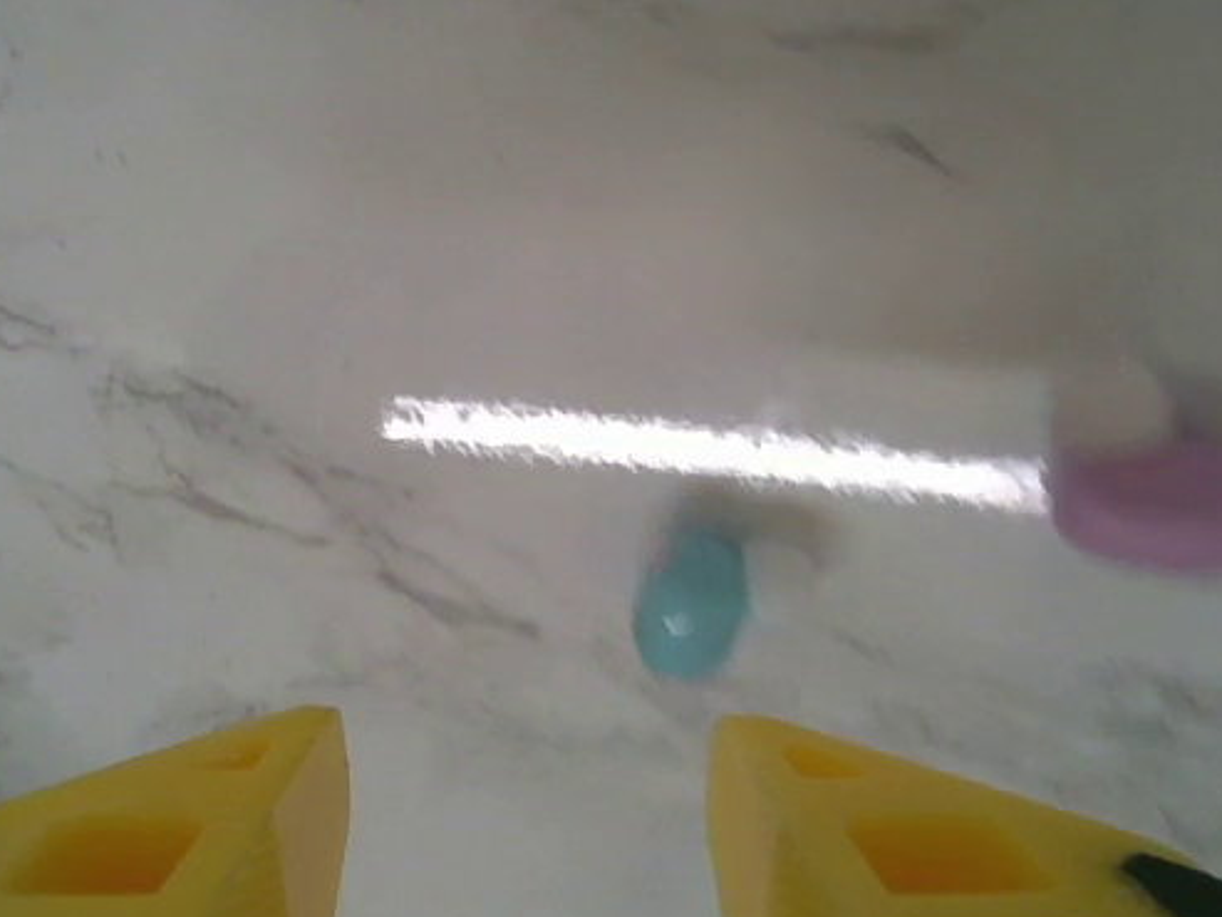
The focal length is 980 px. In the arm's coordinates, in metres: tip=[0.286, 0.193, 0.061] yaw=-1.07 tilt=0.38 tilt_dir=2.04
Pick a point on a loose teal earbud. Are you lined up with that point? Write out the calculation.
Loose teal earbud: pixel (690, 605)
Going straight down, the gripper lands at: (668, 482)
Gap right in the image ≈ 0.006 m
Gap up in the image ≈ -0.012 m
Image right, in the arm's axes = (cos(yaw), sin(yaw)) = (cos(-1.07), sin(-1.07)) = (0.480, -0.877)
Image up, in the arm's axes = (-sin(yaw), cos(yaw)) = (0.877, 0.480)
Move = gap right × image right + gap up × image up = 0.006 × (0.480, -0.877) + (-0.012) × (0.877, 0.480) = (-0.008, -0.011) m
New position = tip + move = (0.286, 0.193) + (-0.008, -0.011) = (0.278, 0.182) m
Distance to move = √((-0.008)² + (-0.011)²) = 0.014 m
Lined up (within 0.02 m)? 0.014 < 0.02, so yes
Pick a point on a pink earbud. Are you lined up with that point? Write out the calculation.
Pink earbud: pixel (1163, 499)
Going straight down, the gripper lands at: (668, 482)
Gap right in the image ≈ 0.055 m
Gap up in the image ≈ 0.018 m
Image right, in the arm's axes = (cos(yaw), sin(yaw)) = (cos(-1.07), sin(-1.07)) = (0.480, -0.877)
Image up, in the arm's axes = (-sin(yaw), cos(yaw)) = (0.877, 0.480)
Move = gap right × image right + gap up × image up = 0.055 × (0.480, -0.877) + 0.018 × (0.877, 0.480) = (0.042, -0.040) m
New position = tip + move = (0.286, 0.193) + (0.042, -0.040) = (0.328, 0.153) m
Distance to move = √(0.042² + (-0.040)²) = 0.058 m
Lined up (within 0.02 m)? 0.058 ≥ 0.02, so no
